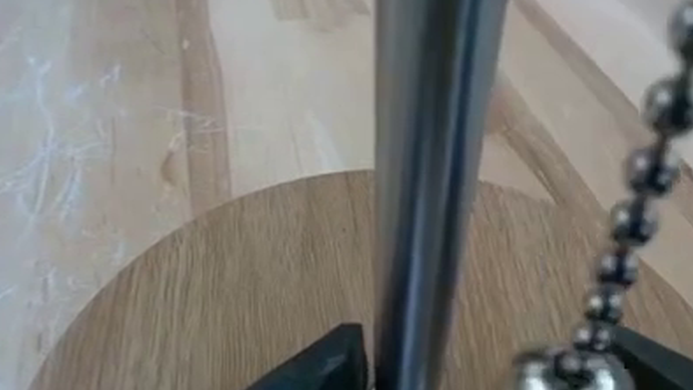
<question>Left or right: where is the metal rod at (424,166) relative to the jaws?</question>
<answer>left</answer>
